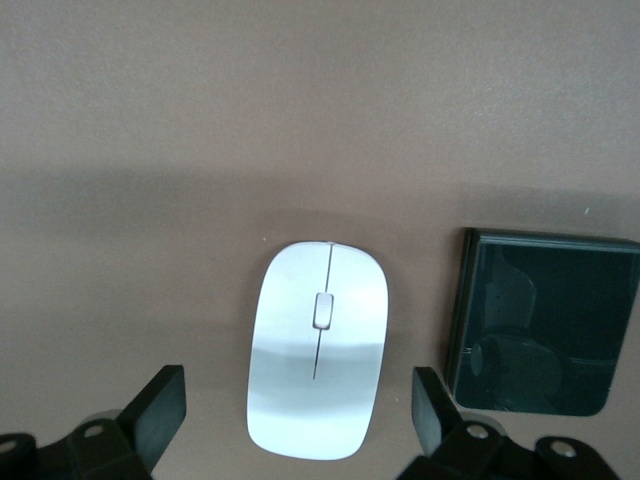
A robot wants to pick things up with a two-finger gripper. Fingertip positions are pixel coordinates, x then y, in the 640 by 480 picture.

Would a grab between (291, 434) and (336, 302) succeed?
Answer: No

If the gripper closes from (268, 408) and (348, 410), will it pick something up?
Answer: No

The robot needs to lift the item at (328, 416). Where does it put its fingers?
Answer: [[233, 338], [398, 361]]

